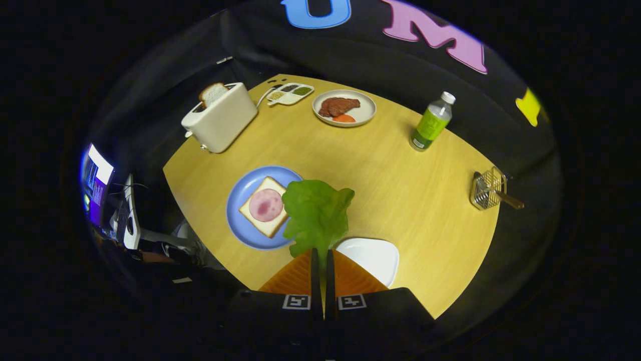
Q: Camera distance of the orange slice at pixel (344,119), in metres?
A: 0.441 metres.
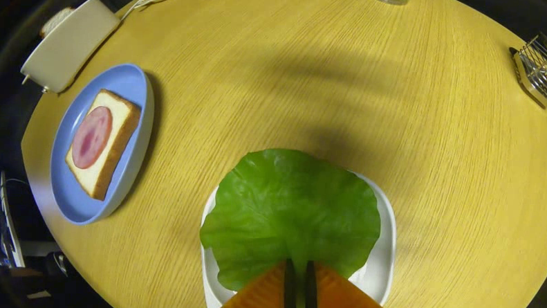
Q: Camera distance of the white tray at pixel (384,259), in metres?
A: 0.129 metres.
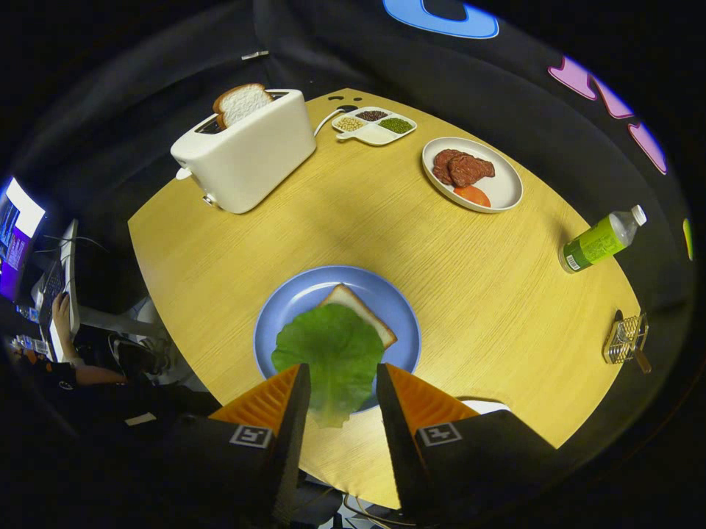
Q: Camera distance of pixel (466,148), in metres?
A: 0.409 metres.
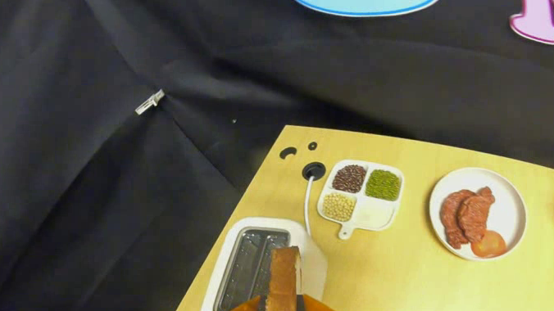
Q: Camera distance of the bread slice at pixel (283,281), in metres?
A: 0.127 metres.
